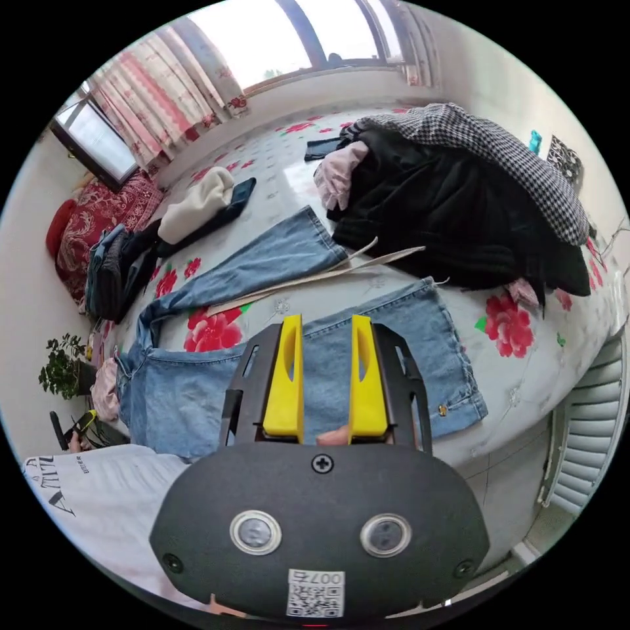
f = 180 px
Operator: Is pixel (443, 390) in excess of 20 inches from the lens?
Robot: no
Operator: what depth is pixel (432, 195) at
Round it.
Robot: approx. 23 centimeters
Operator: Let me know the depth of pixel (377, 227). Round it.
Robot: approx. 28 centimeters
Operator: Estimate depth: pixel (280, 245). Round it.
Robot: approx. 38 centimeters
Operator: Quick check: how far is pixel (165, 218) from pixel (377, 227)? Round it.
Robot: approx. 66 centimeters
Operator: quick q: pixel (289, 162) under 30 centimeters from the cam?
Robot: no
